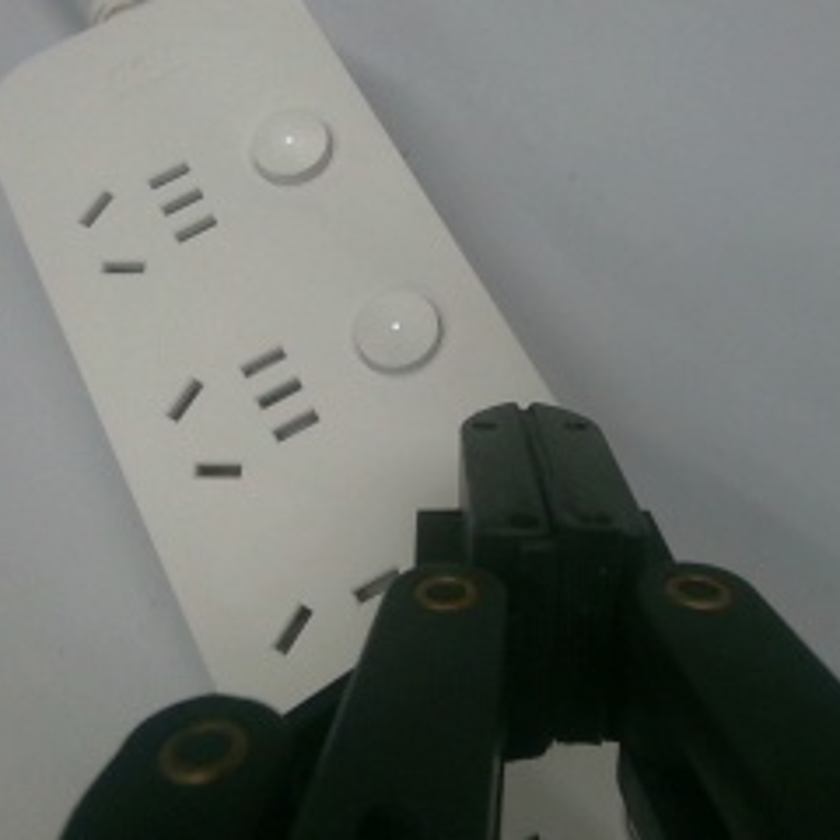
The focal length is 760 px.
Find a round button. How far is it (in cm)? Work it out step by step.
Position in the image: (397, 323)
Edge pixels: (355, 332), (439, 332)
Size in pixels = 439 - 355 = 84 px
True size ~ 1.4 cm
Distance = focal length * true size / size in pixels = 760 * 1.4 / 84 = 12.7 cm
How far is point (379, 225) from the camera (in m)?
0.13
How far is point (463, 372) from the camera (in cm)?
12.3
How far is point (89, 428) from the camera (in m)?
0.16
